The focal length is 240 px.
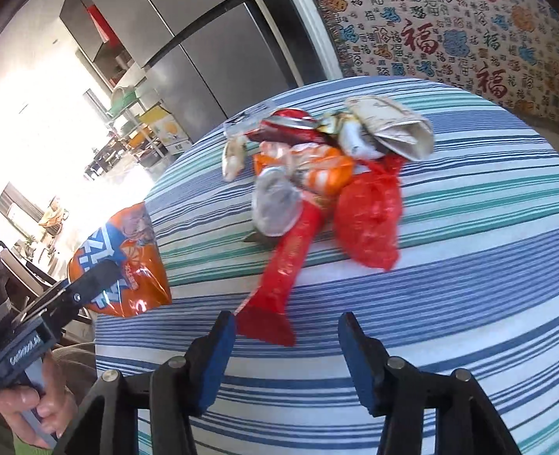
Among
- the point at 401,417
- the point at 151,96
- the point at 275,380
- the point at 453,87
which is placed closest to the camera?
the point at 401,417

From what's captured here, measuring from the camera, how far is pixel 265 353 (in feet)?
0.460

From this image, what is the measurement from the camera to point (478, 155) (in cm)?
16.8

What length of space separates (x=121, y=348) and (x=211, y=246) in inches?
6.11

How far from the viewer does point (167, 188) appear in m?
0.376

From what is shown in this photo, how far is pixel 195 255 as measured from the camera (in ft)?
0.754

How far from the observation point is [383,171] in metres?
0.164

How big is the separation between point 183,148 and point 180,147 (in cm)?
2.4

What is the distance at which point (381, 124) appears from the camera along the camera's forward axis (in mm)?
175

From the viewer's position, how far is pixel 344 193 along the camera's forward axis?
161 millimetres

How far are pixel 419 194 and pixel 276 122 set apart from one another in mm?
144

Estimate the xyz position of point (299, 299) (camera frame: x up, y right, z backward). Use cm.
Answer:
(-4.8, 1.4, -15.6)

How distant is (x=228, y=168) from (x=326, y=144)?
0.411ft

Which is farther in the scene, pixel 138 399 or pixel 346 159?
pixel 346 159

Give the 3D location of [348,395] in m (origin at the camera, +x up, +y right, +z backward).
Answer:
(-0.092, 0.038, -0.104)

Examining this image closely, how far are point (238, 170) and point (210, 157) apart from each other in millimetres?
123

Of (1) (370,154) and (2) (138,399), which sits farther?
(1) (370,154)

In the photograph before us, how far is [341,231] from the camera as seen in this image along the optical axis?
156mm

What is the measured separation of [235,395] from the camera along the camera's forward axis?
127 millimetres

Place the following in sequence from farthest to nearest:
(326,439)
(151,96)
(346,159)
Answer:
(151,96)
(346,159)
(326,439)

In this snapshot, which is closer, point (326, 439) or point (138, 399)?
point (138, 399)

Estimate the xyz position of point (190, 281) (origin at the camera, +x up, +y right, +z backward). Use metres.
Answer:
(-0.049, -0.084, -0.209)

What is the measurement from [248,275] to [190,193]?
0.613 feet
